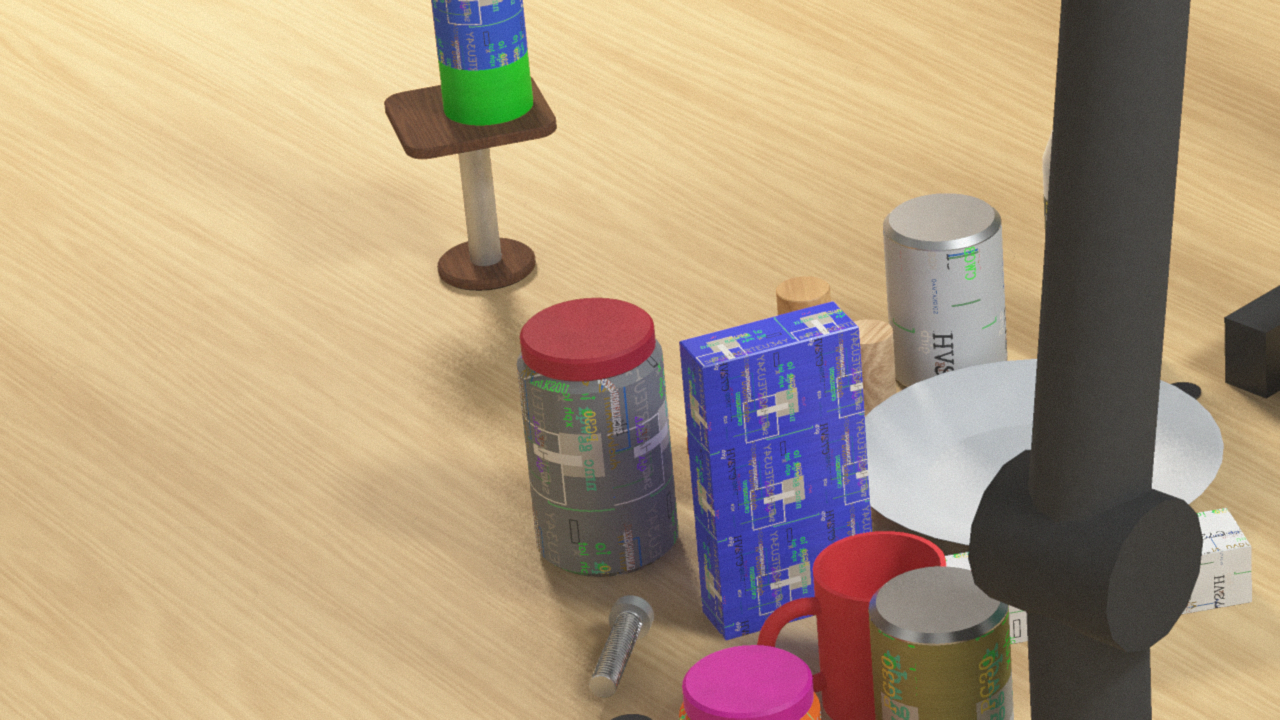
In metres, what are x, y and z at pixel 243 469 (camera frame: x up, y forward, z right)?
(-0.069, 2.576, -0.249)

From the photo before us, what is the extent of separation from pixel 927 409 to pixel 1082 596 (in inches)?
20.59

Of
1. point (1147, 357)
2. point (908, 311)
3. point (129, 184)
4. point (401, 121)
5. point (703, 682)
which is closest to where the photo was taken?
point (1147, 357)

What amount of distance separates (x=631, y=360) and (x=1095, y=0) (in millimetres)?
513

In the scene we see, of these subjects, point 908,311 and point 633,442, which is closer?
point 633,442

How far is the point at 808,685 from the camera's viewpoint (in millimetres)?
2127

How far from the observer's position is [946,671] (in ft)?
7.05

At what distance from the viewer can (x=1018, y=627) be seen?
232.3 cm

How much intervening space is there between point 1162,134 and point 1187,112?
0.96 meters

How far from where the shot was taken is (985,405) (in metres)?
2.55

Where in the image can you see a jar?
(597, 437)

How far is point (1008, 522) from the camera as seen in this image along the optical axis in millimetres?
2054

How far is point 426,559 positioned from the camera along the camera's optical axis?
2.46 m

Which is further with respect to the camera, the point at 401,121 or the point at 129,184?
the point at 129,184

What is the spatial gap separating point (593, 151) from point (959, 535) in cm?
62.9

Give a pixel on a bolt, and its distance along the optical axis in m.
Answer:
(620, 643), 2.327 m

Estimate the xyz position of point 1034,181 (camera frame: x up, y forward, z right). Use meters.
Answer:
(0.123, 2.838, 0.273)

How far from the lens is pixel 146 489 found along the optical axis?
8.412ft

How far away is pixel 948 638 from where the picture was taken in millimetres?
2141
